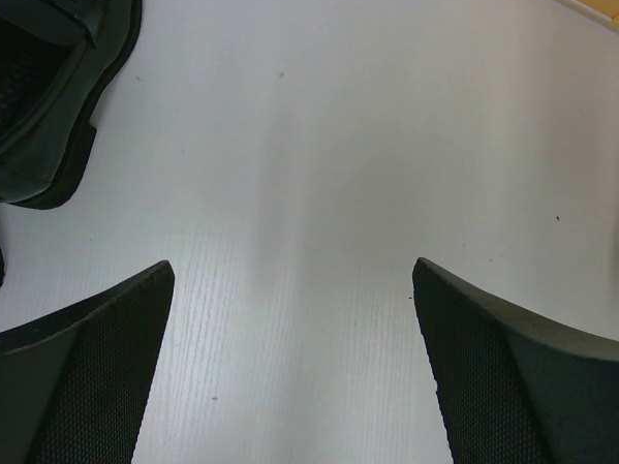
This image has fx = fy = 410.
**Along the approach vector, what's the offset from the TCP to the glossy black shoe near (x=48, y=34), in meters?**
0.197 meters

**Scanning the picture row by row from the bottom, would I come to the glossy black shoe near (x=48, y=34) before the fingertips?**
no

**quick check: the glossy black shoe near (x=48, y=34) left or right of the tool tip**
left

